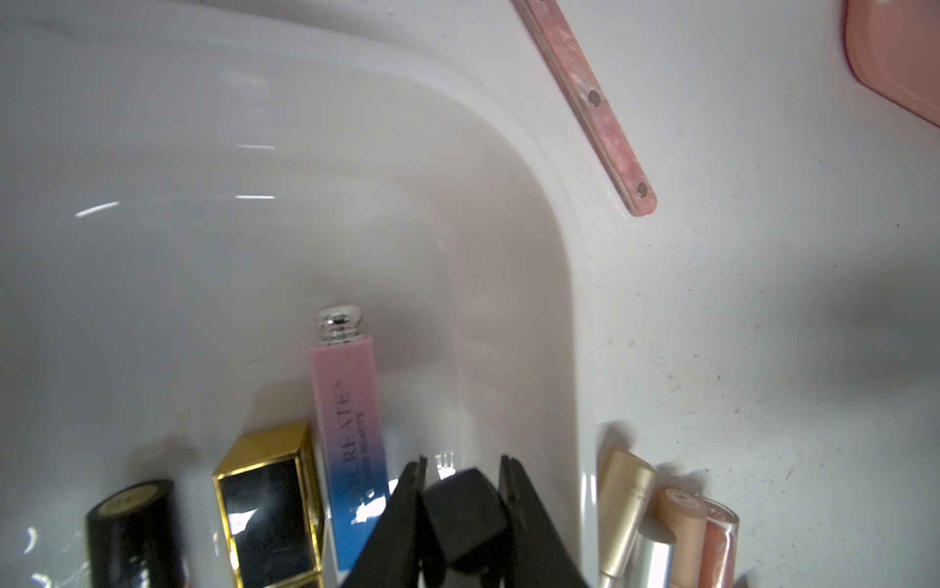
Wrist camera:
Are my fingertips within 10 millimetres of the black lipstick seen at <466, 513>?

Nope

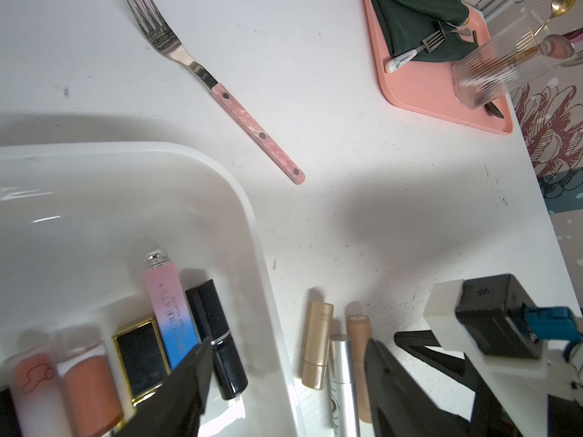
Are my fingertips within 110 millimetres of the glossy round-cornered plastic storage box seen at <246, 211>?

Yep

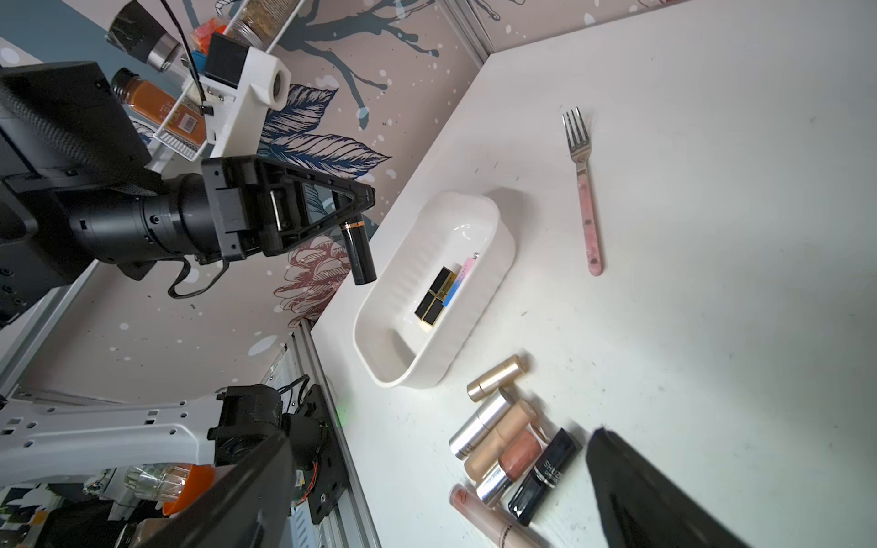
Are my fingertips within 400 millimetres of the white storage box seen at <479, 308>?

Yep

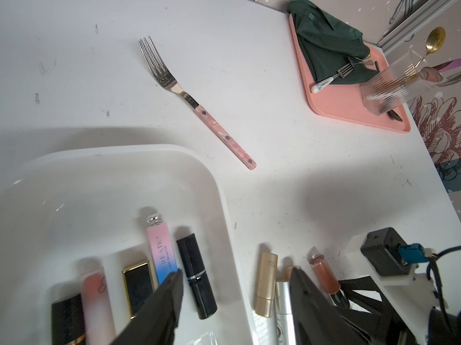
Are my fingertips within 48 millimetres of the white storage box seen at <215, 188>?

Nope

